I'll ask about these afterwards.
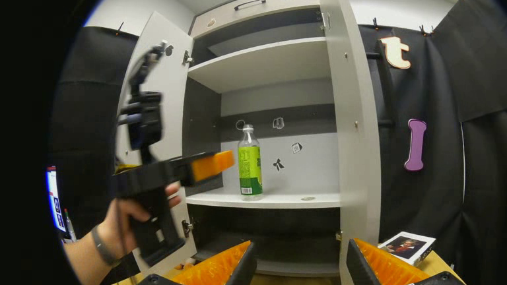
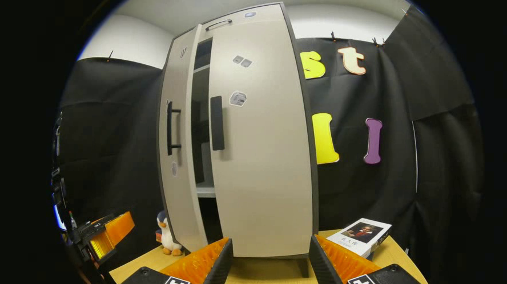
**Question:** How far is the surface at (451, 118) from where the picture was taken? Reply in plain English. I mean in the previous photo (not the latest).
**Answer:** The surface at (451, 118) sits about 74.9 centimetres away.

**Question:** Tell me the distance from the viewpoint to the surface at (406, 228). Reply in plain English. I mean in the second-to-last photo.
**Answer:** Depth: 75.7 centimetres.

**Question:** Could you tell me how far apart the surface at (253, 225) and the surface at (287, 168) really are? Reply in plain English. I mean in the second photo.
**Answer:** About 16.5 centimetres.

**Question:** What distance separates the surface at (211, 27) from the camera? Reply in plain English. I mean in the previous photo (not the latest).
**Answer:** Looks like 62.1 centimetres.

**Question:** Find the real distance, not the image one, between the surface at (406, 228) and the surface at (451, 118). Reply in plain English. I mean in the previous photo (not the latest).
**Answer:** Close to 73.7 centimetres.

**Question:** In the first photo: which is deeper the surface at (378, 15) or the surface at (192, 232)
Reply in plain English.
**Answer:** It would be the surface at (378, 15).

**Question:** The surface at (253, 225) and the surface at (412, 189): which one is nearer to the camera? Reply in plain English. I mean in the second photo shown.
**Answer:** The surface at (253, 225) is nearer the lens.

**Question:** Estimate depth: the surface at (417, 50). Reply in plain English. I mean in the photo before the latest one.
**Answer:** The camera is 81.3 centimetres from the surface at (417, 50).

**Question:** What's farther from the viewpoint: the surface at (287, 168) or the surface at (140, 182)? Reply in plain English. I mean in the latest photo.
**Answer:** I'd go with the surface at (140, 182).

